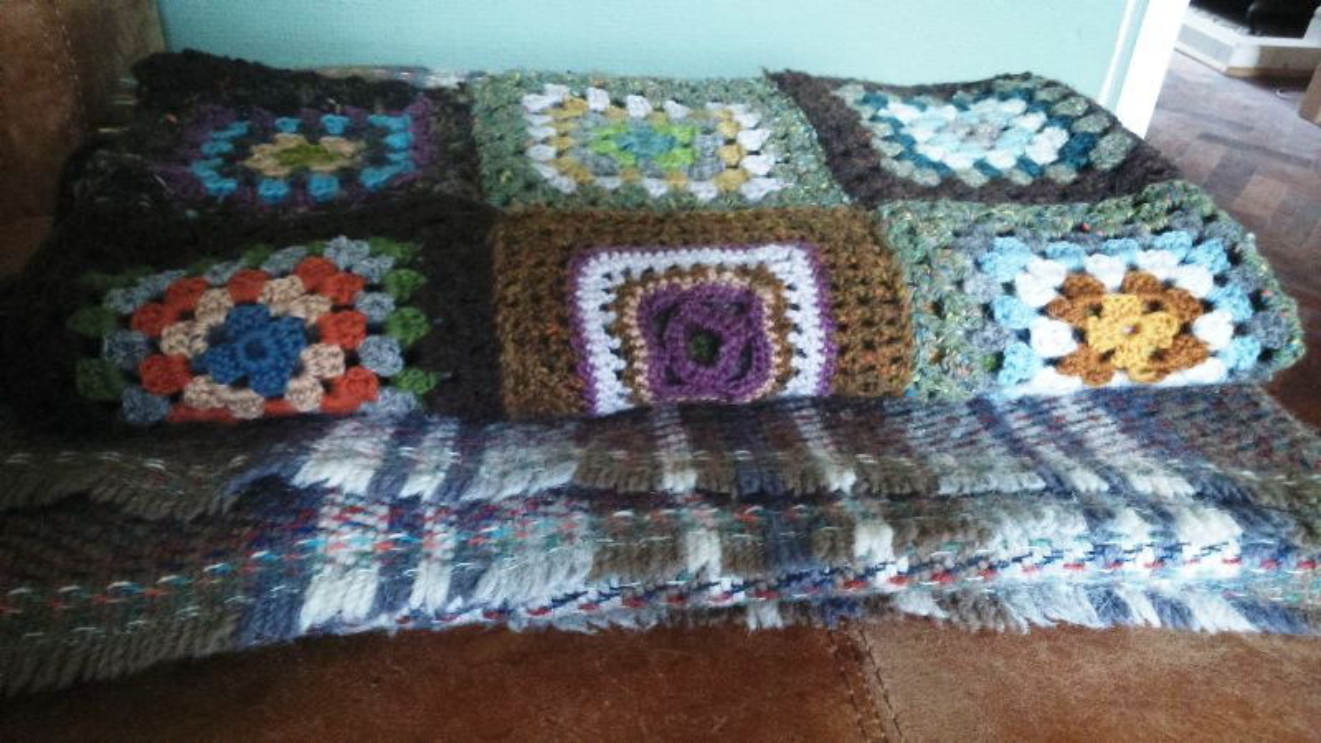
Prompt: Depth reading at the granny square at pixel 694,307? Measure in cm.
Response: From the viewpoint of this photo, the granny square at pixel 694,307 is 47 cm away.

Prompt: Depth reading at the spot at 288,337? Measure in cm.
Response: From the viewpoint of this photo, the spot at 288,337 is 45 cm away.

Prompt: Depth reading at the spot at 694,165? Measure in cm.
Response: From the viewpoint of this photo, the spot at 694,165 is 59 cm away.

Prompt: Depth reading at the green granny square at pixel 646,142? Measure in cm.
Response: From the viewpoint of this photo, the green granny square at pixel 646,142 is 60 cm away.

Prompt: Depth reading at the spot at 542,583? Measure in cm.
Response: From the viewpoint of this photo, the spot at 542,583 is 43 cm away.

